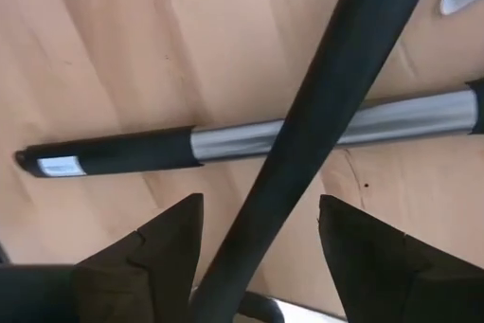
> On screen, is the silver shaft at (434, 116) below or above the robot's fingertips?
The silver shaft at (434, 116) appears above the robot's fingertips in the 2D image.
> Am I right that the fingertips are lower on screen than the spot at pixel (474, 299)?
No.
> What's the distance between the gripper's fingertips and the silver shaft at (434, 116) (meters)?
I estimate 0.068 m.
